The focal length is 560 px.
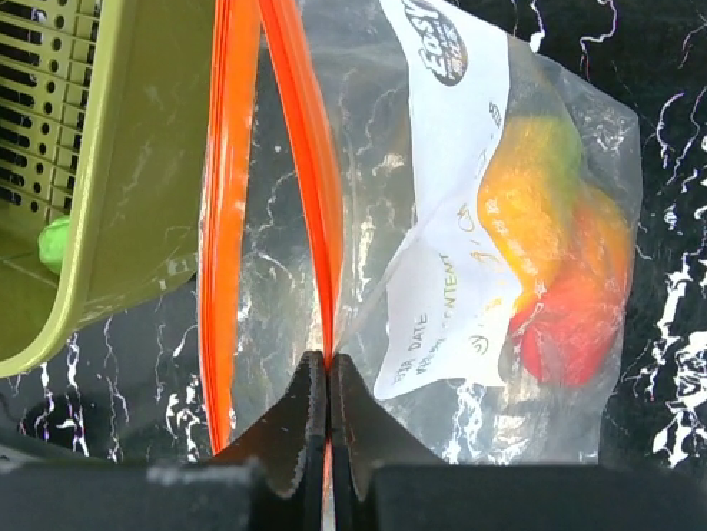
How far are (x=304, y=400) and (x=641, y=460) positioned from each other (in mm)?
321

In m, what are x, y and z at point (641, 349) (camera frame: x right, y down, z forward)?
(0.173, 0.051, 0.338)

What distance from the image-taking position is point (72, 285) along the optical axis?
251mm

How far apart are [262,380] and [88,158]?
0.230 metres

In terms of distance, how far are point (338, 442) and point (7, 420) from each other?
1.832 feet

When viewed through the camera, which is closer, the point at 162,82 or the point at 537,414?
the point at 162,82

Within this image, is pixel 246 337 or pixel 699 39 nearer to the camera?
pixel 699 39

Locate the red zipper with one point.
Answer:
[317,199]

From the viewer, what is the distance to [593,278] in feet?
1.031

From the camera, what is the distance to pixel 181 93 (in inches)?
11.48

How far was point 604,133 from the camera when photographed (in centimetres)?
31.9

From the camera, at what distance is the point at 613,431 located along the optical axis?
349 millimetres

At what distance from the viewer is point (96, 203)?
0.248 m

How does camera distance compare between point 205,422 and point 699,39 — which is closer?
point 699,39

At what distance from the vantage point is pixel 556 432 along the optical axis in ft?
1.110

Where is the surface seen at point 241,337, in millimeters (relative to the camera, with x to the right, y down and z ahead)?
(-85, 54, 418)

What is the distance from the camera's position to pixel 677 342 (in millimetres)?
331

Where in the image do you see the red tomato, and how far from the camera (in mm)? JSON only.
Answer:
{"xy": [566, 335], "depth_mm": 317}

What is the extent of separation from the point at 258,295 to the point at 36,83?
242 millimetres
